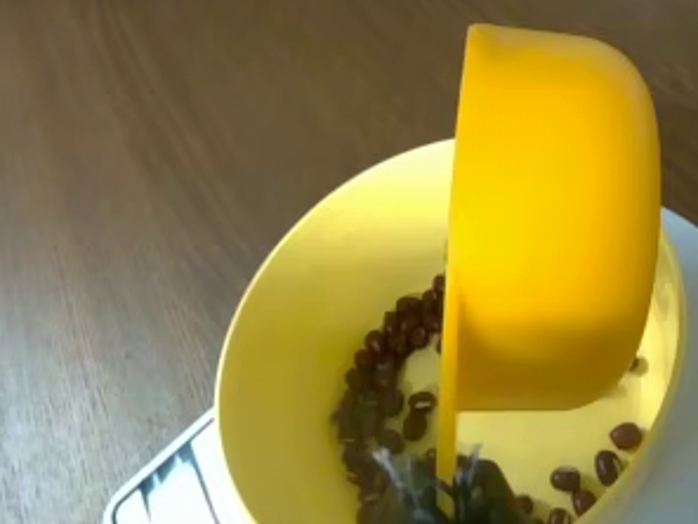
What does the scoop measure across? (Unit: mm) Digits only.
28

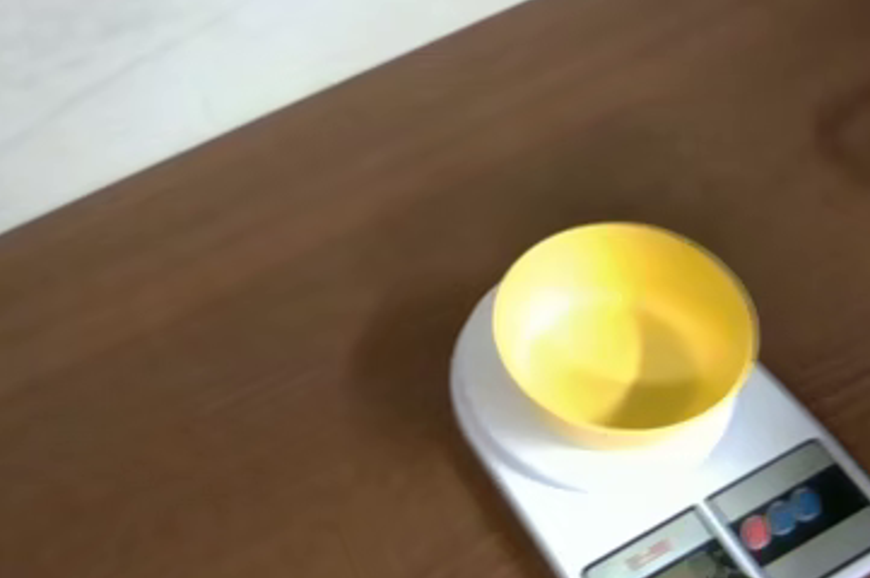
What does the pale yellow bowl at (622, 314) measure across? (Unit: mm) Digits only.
115

